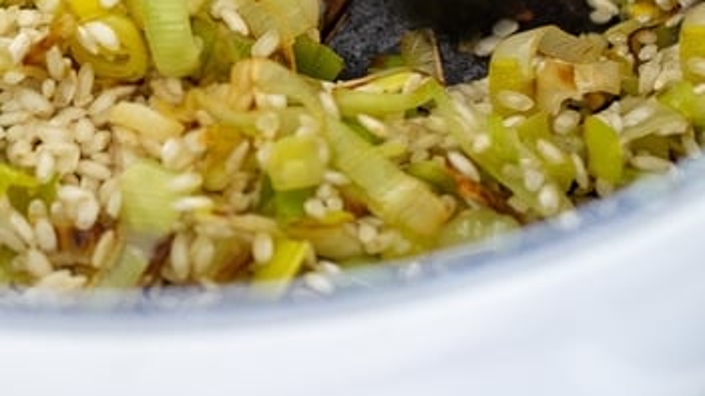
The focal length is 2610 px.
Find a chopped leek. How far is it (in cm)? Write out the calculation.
Pixel: (386, 183)
Edges: (326, 127), (438, 232)
Apparent span = sqrt((438 - 326)^2 + (232 - 127)^2) = 154 px
Real span ≈ 2.6 cm
Distance = focal length * real span / apparent span = 2610 * 2.6 / 154 = 44.1 cm
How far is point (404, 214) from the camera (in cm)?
44.0
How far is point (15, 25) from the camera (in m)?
0.469
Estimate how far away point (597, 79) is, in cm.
47.4
